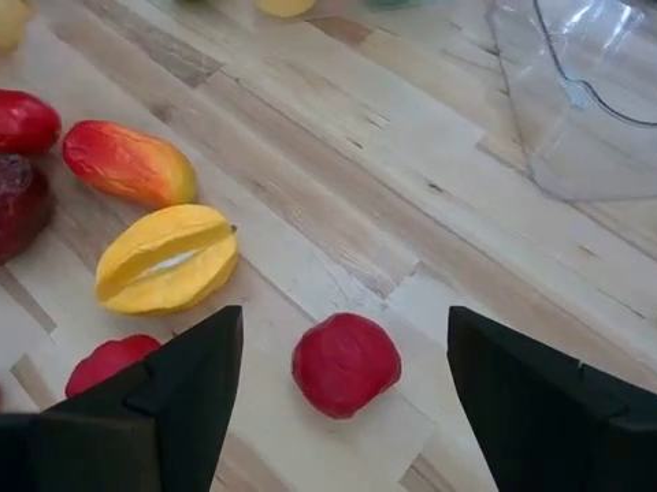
camera-nearest of the red fruit at pixel (342, 362) and point (449, 114):
red fruit at pixel (342, 362)
camera-nearest of point (622, 190) and point (630, 48):
point (622, 190)
camera-nearest of point (548, 410) and point (25, 227):
point (548, 410)
camera-nearest of point (126, 299) and point (641, 164):
point (126, 299)
